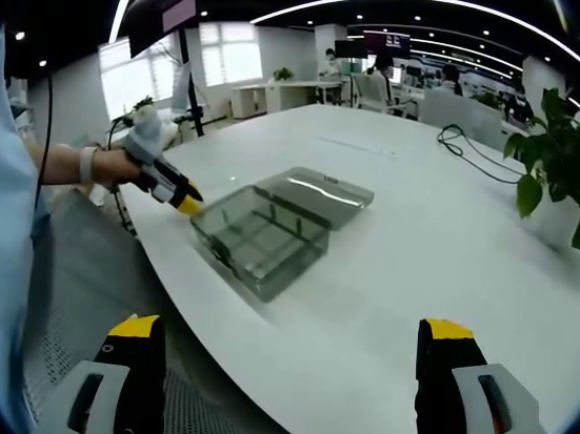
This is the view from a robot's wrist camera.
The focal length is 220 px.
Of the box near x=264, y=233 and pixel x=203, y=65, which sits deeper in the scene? pixel x=203, y=65
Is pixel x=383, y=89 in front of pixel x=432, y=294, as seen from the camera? no
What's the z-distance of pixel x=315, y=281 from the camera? roughly 24.9 centimetres
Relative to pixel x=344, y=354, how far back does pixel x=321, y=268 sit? roughly 8.9 centimetres
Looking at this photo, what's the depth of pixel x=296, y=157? roughly 54.9 centimetres
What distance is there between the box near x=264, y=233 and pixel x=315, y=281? roughly 10.9 centimetres
